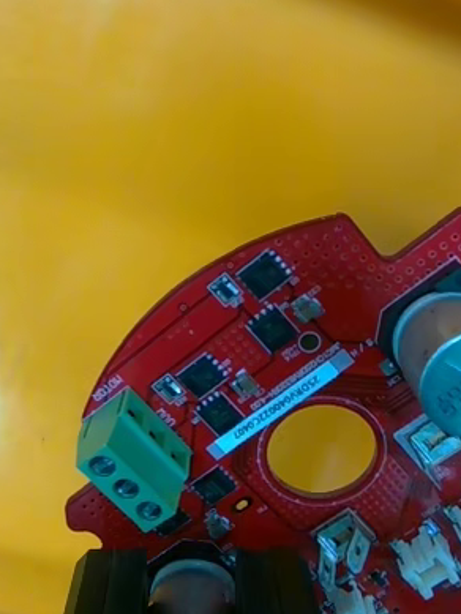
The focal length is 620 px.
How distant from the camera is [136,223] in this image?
177 millimetres

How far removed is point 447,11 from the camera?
0.512 ft

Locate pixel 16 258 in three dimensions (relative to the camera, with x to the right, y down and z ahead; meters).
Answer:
(-0.063, -0.014, 0.179)

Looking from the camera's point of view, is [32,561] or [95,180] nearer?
[95,180]

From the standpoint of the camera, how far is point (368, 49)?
16.0cm

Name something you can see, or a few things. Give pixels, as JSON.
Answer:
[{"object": "circuit board", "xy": [335, 417]}]

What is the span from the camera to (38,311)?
0.617ft

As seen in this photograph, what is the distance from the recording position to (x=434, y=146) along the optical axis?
6.86 inches

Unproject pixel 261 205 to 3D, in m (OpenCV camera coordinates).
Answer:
(0.009, -0.029, 0.178)

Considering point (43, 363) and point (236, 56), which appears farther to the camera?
point (43, 363)

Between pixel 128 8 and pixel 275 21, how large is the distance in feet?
0.122

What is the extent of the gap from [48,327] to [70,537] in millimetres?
92

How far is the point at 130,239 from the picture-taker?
0.179m

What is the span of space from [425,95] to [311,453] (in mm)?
125

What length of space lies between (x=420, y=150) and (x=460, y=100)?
0.016 m

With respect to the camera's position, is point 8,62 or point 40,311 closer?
point 8,62

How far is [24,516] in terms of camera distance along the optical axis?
228mm

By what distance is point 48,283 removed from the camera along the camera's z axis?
0.603 ft
